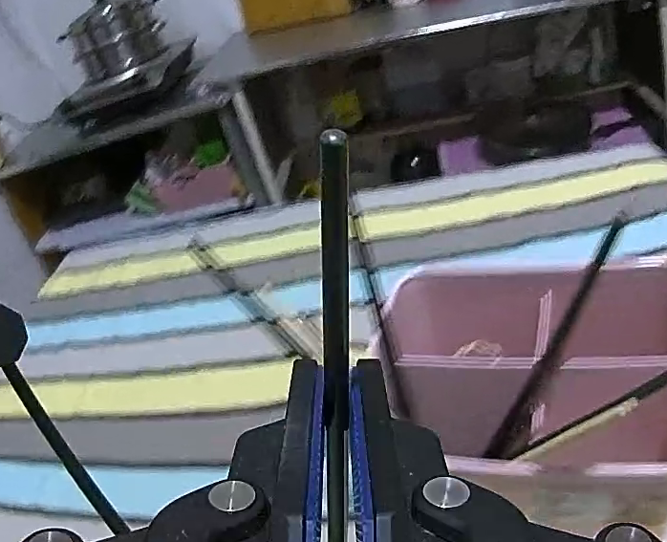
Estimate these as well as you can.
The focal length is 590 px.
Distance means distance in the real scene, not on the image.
> Measure the spot at pixel [382, 499] to the spot at pixel [51, 132], straight line. No need to be exact.
1644 mm
> Not the pixel distance, the real one: how far is the spot at pixel [194, 20] from the spot at pixel [158, 522]? No need to be exact.
1738 mm
> How far away does the spot at pixel [382, 499] sit from the point where this was shot? No need to be exact.
79 mm
